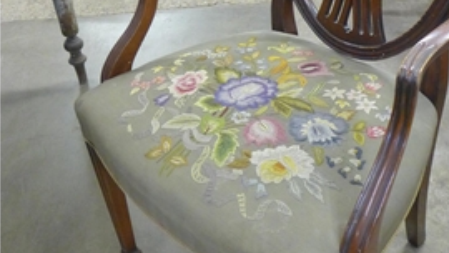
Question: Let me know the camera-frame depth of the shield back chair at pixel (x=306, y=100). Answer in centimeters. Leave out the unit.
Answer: 97.5

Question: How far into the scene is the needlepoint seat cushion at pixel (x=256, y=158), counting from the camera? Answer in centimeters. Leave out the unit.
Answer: 88.5

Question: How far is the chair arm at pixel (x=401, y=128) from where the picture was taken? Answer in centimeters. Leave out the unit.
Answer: 79.1

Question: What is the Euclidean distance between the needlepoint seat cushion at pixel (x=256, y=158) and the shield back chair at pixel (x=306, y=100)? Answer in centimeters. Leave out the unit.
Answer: 13.7

